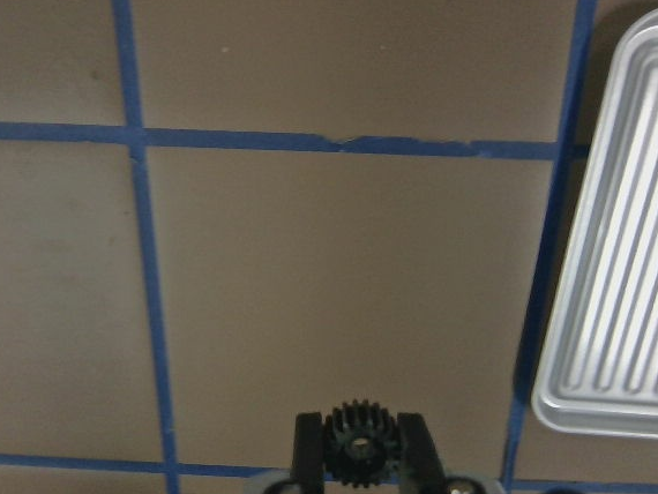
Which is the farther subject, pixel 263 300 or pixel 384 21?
pixel 263 300

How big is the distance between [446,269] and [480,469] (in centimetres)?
16.0

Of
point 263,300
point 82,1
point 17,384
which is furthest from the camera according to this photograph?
point 17,384

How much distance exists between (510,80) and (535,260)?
0.354 feet

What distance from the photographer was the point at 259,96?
0.974 ft

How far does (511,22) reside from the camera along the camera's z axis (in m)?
0.282

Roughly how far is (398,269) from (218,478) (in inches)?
8.26

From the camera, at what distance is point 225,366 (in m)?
0.359

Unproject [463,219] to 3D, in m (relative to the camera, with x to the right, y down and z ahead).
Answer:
(0.080, -0.016, 0.320)

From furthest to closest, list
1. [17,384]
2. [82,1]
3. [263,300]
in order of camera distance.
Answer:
1. [17,384]
2. [263,300]
3. [82,1]

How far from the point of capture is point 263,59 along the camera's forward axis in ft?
0.952

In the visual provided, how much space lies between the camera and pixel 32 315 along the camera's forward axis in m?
0.349

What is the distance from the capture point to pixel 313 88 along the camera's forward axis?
0.295 metres

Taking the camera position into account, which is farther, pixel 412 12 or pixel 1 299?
pixel 1 299

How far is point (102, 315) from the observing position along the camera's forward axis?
1.140ft

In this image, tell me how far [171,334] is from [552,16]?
0.290 meters

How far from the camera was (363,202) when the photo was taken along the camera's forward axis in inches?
12.49

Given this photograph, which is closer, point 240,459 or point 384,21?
point 384,21

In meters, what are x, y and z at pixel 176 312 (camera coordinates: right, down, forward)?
(-0.099, 0.042, 0.345)

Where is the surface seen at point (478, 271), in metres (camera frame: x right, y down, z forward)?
(0.092, 0.015, 0.332)

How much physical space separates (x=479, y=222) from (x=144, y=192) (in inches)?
7.84

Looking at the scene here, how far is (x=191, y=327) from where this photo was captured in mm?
349

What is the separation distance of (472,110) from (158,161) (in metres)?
0.180
